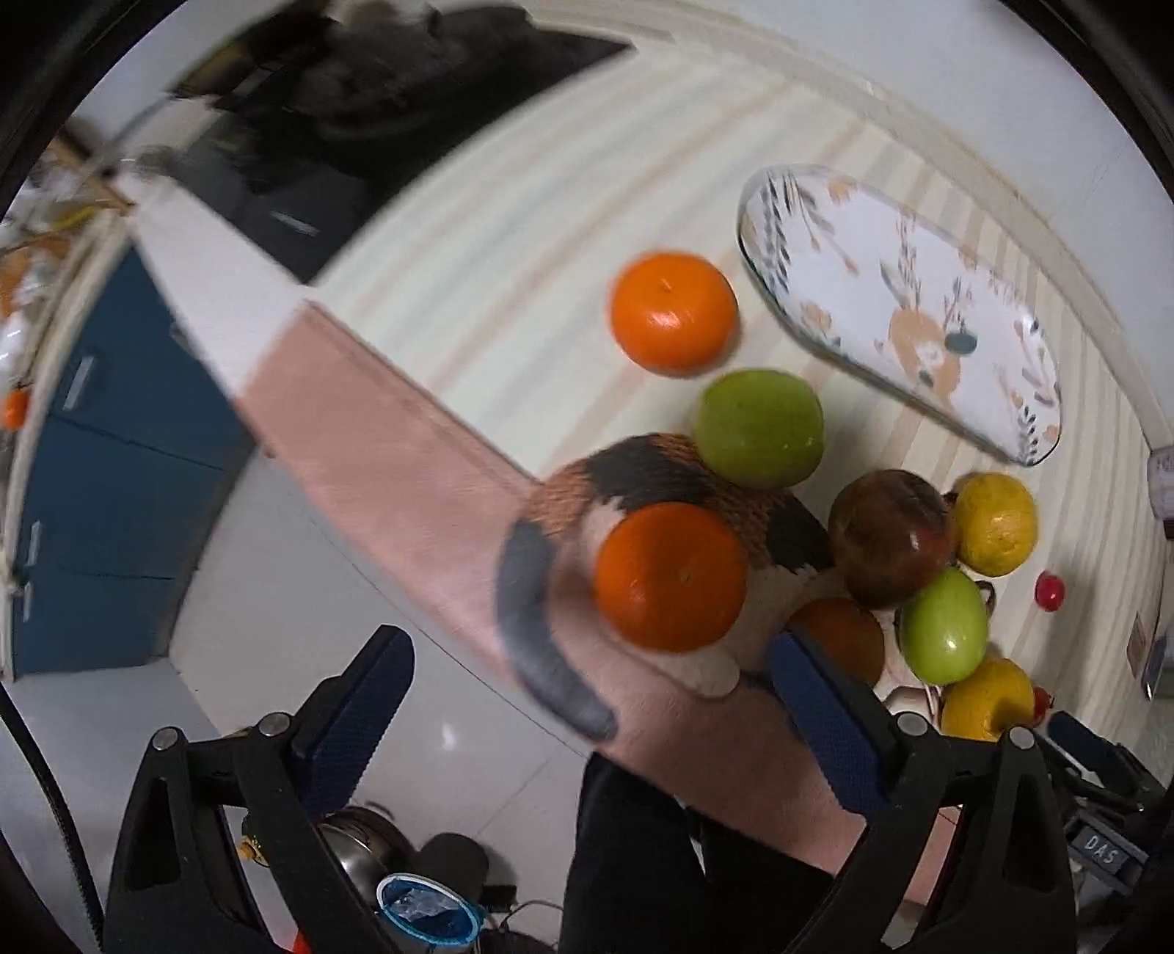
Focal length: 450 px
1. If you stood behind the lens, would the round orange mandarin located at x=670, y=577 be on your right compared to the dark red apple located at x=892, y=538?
no
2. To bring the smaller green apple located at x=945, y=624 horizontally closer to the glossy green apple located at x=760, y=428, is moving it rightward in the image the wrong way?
yes
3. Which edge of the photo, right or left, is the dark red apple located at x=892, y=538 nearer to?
right
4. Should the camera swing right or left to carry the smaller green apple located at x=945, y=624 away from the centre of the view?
left
